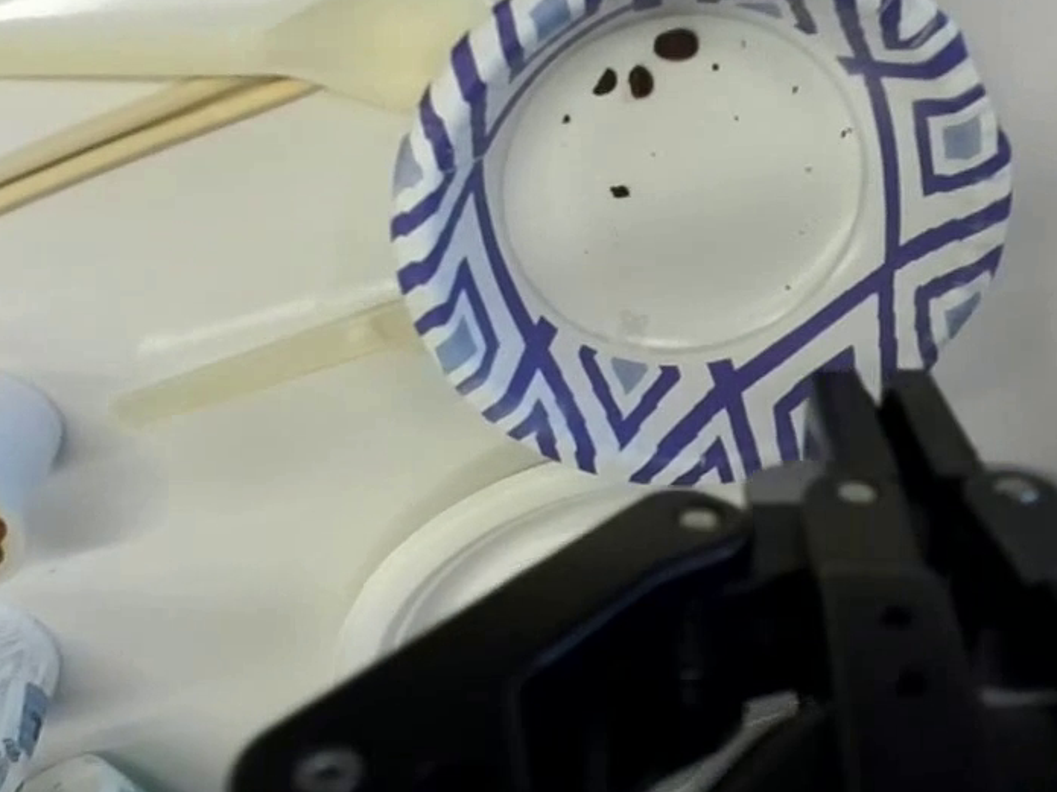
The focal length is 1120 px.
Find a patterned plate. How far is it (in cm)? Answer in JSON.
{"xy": [698, 177], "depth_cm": 29.9}
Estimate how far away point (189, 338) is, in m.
0.312
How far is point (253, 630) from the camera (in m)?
0.374
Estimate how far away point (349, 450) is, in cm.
33.8
